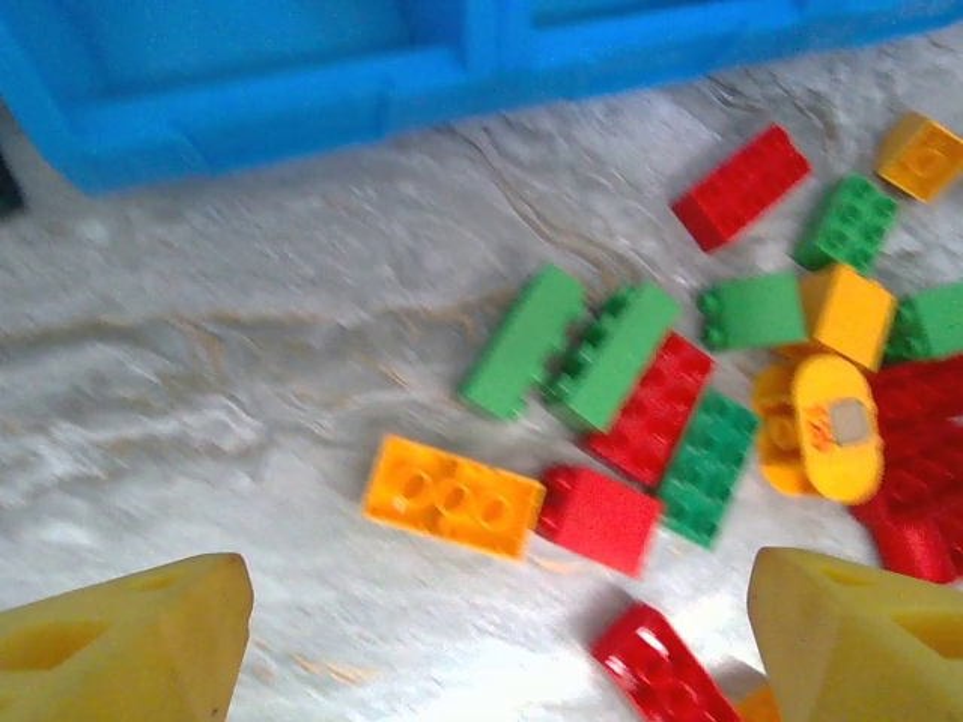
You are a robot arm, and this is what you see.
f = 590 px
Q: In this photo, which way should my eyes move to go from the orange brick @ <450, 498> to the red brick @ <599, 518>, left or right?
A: Right.
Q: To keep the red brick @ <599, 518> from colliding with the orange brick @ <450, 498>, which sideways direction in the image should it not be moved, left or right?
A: Left.
